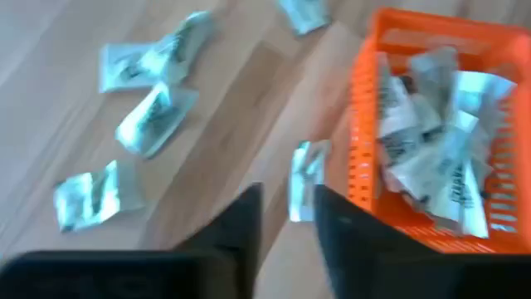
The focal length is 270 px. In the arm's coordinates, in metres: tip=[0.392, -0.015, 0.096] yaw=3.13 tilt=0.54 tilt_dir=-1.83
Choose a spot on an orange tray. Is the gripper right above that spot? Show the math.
Orange tray: at (493, 46)
Spot straight below the gripper: (263, 198)
Gap right in the image ≈ 0.156 m
Gap up in the image ≈ 0.103 m
Image right, in the arm's axes = (cos(yaw), sin(yaw)) = (cos(3.13), sin(3.13)) = (-1.000, 0.012)
Image up, in the arm's axes = (-sin(yaw), cos(yaw)) = (-0.012, -1.000)
Move = gap right × image right + gap up × image up = 0.156 × (-1.000, 0.012) + 0.103 × (-0.012, -1.000) = (-0.157, -0.101) m
Target = tip + move = (0.392, -0.015) + (-0.157, -0.101) = (0.235, -0.116) m
Distance to move = √((-0.157)² + (-0.101)²) = 0.187 m
Lined up (within 0.02 m)? 0.187 ≥ 0.02, so no
